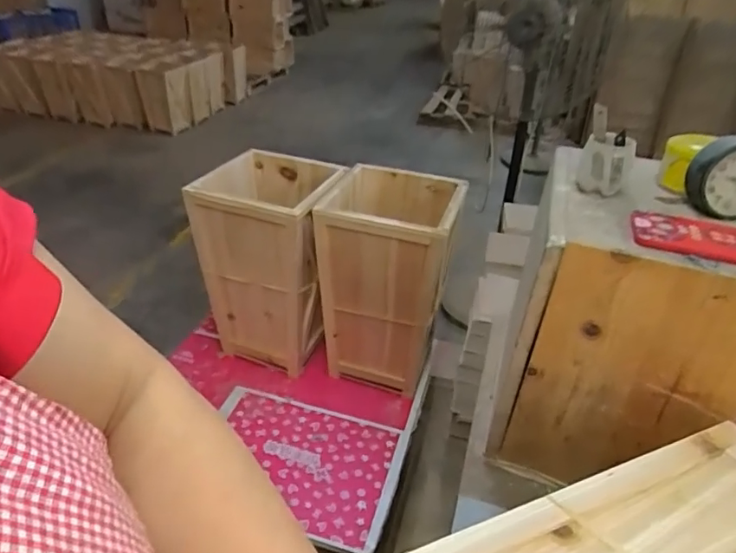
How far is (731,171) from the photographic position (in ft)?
2.006

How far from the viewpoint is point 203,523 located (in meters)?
0.255

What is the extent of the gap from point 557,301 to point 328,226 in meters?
0.489

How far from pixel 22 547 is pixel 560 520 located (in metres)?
0.400

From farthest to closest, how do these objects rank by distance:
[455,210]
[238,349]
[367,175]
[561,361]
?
1. [238,349]
2. [367,175]
3. [455,210]
4. [561,361]

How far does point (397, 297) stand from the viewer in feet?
3.316

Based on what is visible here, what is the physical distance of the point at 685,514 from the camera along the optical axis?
1.487 ft

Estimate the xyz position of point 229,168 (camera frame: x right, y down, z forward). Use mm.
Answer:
(-320, -250, 1204)

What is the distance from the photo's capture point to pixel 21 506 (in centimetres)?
14.6

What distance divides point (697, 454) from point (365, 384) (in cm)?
75.1

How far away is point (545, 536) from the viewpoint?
0.414 meters

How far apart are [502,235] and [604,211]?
32.92 inches

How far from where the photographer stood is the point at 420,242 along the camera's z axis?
36.99 inches

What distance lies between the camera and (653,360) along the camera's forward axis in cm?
57.6

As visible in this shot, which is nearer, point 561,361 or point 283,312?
point 561,361

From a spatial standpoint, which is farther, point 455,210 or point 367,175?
point 367,175

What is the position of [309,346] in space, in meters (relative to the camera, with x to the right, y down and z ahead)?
(-0.136, 0.163, 1.211)

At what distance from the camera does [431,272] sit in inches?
38.24

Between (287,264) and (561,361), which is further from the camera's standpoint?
(287,264)

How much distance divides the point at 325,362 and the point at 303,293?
8.51 inches

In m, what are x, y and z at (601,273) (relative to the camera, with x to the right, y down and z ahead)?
(0.247, -0.003, 0.550)

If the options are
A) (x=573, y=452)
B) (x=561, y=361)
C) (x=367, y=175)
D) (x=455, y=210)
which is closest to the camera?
(x=561, y=361)

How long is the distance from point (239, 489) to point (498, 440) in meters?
0.565
